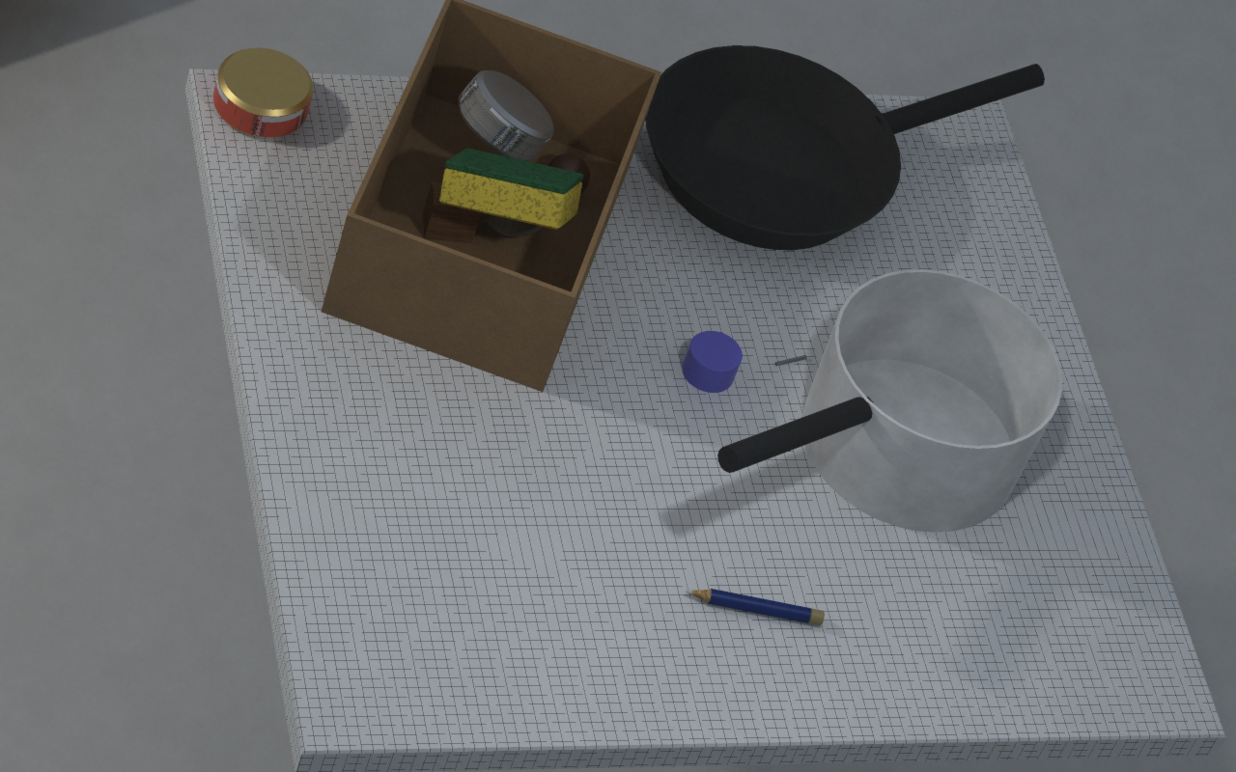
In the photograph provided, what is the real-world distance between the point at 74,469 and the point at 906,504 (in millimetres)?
1058

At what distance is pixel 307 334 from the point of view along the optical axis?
312.2cm

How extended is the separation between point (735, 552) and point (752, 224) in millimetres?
384

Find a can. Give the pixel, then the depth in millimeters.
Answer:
(505,115), 3194 millimeters

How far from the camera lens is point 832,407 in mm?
3044

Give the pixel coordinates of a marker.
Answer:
(760, 606)

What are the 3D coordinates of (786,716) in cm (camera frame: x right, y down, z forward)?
(13.5, 26.5, 297.4)

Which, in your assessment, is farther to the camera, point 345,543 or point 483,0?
point 483,0

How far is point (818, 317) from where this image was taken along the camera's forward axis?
129.14 inches

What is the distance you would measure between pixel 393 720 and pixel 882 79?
1816 millimetres

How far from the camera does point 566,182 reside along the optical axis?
3.14 metres

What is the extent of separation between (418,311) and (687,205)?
321mm

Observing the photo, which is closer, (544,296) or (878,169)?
(544,296)

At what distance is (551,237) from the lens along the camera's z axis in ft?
10.70

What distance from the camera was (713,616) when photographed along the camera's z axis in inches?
119.07

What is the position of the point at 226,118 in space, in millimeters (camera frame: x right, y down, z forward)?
(-344, -235, 3256)

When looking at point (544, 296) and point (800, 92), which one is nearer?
point (544, 296)

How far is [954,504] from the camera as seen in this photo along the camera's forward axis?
3117 mm

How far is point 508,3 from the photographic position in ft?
14.55
